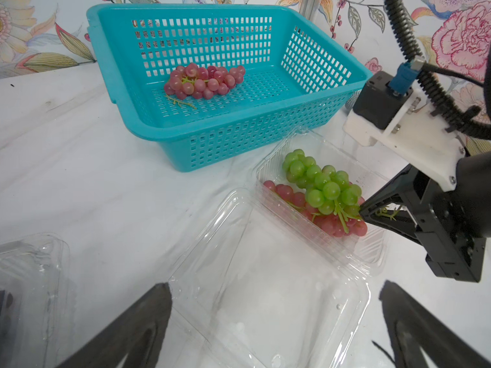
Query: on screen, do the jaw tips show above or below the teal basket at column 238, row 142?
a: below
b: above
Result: a
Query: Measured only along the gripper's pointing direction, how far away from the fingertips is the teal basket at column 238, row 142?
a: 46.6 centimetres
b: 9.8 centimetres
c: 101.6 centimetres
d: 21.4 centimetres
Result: d
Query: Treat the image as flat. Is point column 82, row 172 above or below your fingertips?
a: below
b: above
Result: b
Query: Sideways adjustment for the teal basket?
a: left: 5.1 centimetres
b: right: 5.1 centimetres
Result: a
